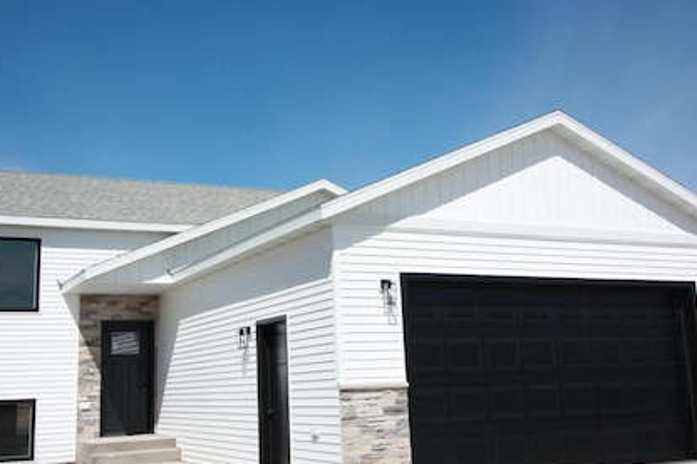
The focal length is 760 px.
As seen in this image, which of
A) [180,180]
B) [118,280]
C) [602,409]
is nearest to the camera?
[602,409]

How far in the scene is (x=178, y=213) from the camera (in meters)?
17.5

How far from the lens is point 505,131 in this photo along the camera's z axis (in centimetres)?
1109

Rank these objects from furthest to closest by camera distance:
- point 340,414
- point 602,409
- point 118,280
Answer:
point 118,280 → point 602,409 → point 340,414

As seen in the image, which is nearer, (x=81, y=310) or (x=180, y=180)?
(x=81, y=310)

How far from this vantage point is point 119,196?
17748 millimetres

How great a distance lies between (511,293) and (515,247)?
67 centimetres

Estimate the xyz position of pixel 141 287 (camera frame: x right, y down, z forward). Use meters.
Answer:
(-4.13, 1.10, 15.04)

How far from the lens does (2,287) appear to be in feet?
49.7

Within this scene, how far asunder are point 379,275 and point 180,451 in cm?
671

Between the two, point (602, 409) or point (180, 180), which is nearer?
point (602, 409)

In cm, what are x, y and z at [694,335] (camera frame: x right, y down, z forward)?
(549, 165, 1246)

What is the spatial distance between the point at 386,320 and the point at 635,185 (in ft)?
17.3

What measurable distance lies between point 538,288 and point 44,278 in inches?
391

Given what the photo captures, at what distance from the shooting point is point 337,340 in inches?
372

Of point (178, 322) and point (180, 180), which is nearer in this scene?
point (178, 322)

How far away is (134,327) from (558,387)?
9188 mm

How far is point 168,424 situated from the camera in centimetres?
1531

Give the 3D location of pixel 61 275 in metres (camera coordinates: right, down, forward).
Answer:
(-5.98, 0.91, 15.61)

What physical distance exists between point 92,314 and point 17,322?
1.49 m

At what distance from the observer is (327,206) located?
9369 mm

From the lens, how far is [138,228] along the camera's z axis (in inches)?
646

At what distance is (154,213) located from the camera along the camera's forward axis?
17.1 m
